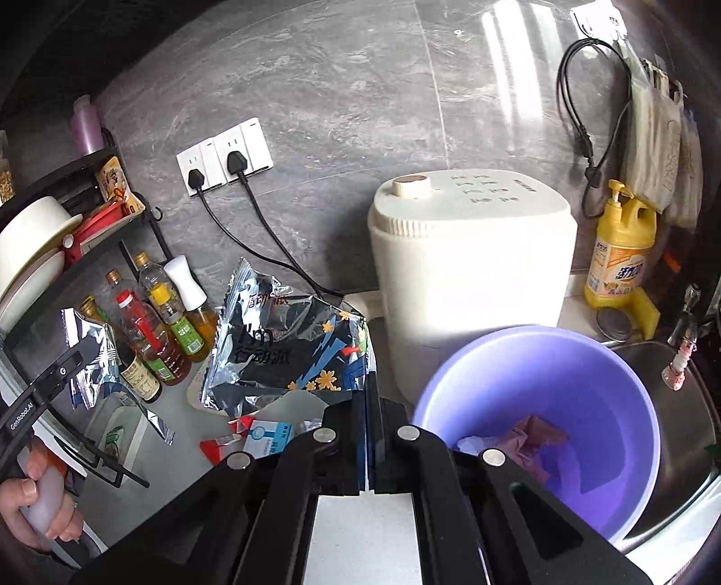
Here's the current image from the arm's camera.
farther object (pixel (132, 234) | the wall sockets at (220, 161)): Pixel (132, 234)
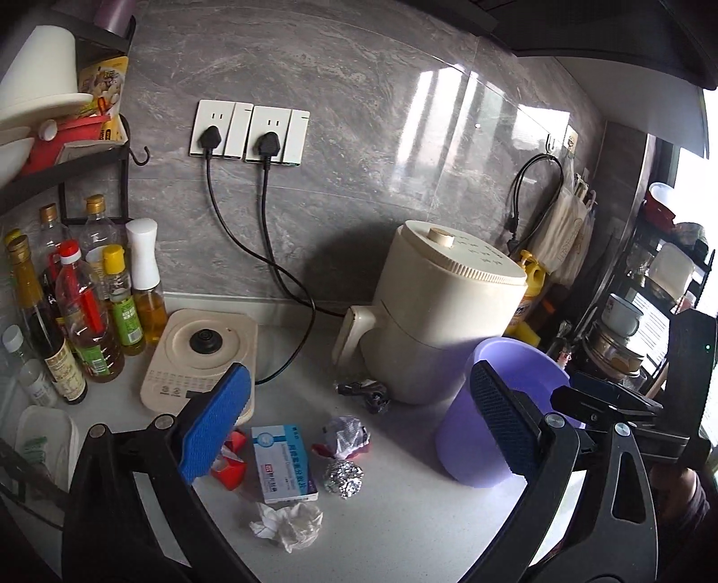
farther object (pixel (476, 328) | pixel (383, 347)): Pixel (383, 347)
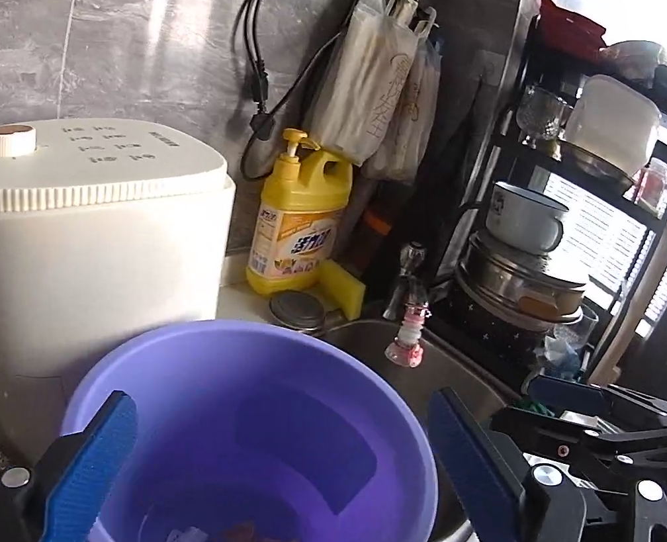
farther object (pixel (525, 370) | the purple bucket at (192, 412)): Pixel (525, 370)
